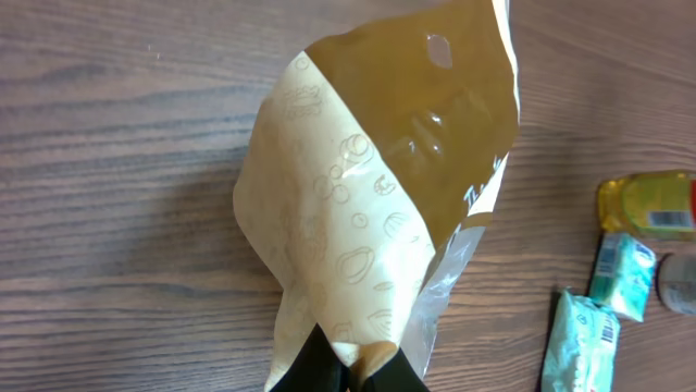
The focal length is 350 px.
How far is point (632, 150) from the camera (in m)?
0.394
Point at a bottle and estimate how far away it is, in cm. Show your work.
Pixel: (646, 201)
Edges: (647, 173), (647, 236)
Span in the image = 236 - 173 = 63 px
Physical span: about 6.0 cm
Distance from the camera = focal length * physical span / span in the image = 350 * 6.0 / 63 = 33.3 cm
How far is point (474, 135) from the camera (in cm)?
9.4
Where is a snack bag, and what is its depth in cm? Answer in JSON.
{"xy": [385, 129], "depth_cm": 8.4}
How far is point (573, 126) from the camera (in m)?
0.356
